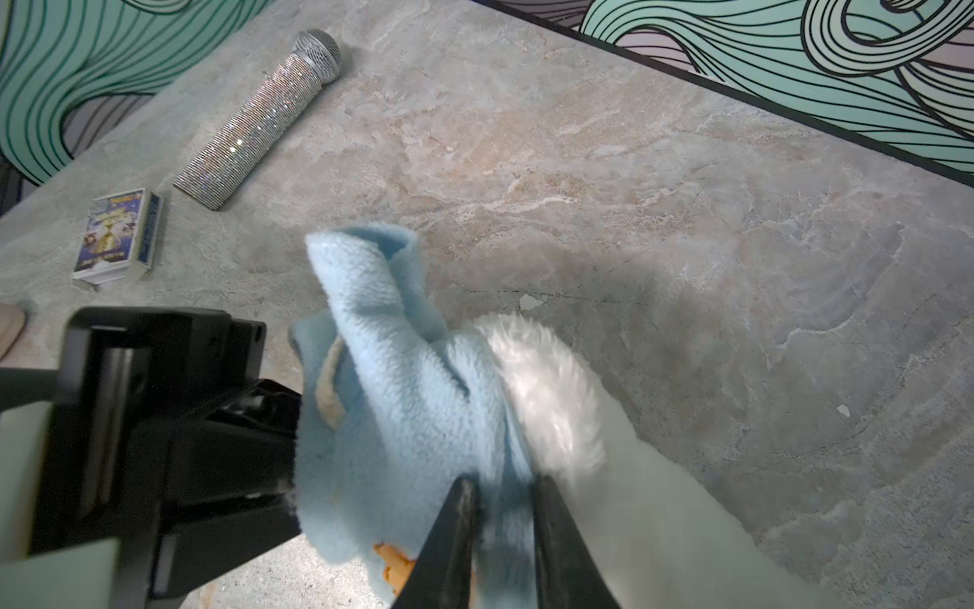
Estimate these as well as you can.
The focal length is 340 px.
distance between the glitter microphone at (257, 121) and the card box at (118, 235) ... 170 millimeters.
